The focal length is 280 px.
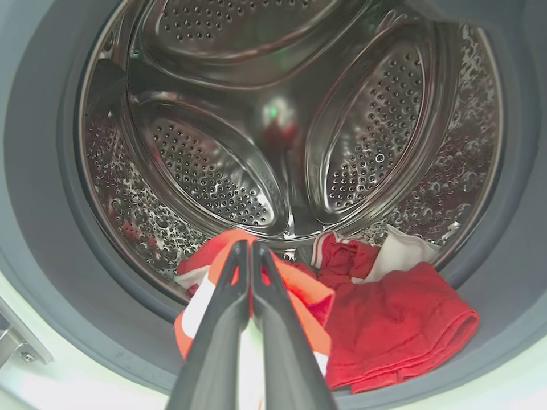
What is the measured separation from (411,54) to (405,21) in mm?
44

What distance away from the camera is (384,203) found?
520 millimetres

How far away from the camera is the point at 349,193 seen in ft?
1.753

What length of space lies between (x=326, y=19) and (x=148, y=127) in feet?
1.054

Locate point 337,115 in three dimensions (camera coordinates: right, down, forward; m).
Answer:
(0.101, -0.143, 0.464)

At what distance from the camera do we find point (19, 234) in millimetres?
136

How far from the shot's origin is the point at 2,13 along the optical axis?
0.295 feet

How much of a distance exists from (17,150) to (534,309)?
0.270 meters

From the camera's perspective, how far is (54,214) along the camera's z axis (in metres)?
0.162

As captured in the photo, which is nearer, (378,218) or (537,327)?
(537,327)

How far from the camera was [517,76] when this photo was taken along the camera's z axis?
0.157m

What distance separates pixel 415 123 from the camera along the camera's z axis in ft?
1.490

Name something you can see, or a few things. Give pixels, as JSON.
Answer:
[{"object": "clothes", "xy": [393, 324]}]

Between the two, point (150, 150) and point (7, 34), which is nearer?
point (7, 34)

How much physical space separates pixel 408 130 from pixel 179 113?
372 millimetres

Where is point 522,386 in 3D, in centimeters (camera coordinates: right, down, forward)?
(15.2, 11.1, 16.8)

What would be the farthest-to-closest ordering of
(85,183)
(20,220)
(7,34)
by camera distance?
(85,183) > (20,220) > (7,34)

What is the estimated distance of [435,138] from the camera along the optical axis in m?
0.435
